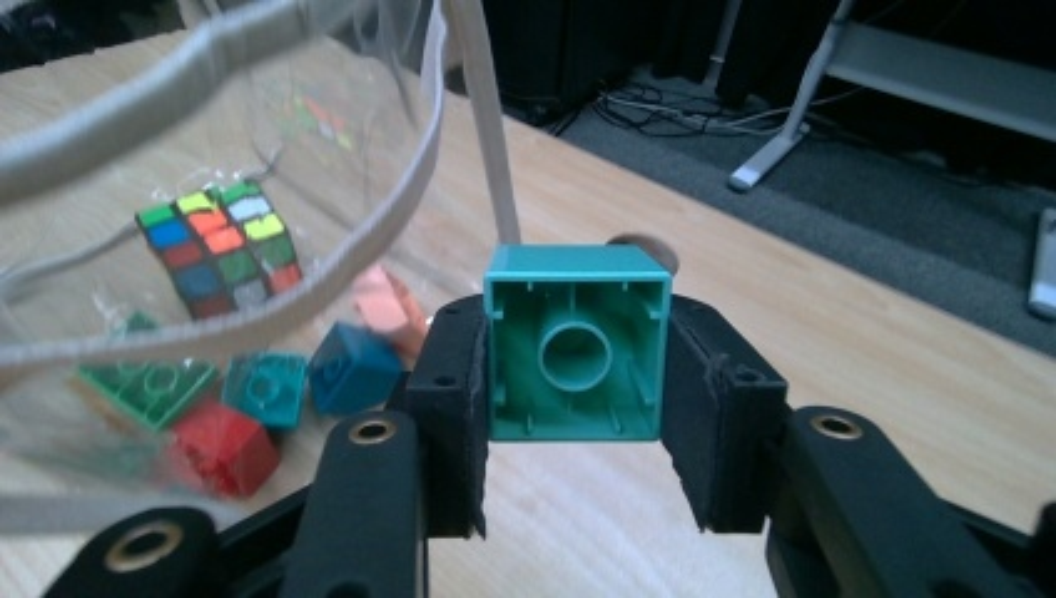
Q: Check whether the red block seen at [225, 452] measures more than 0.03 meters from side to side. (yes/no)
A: yes
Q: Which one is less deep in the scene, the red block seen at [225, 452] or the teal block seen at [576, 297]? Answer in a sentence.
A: Out of the red block seen at [225, 452] and the teal block seen at [576, 297], closest to the camera is the teal block.
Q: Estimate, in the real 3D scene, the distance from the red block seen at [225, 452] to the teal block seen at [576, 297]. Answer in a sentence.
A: The straight-line distance between the red block seen at [225, 452] and the teal block seen at [576, 297] is 0.183 meters.
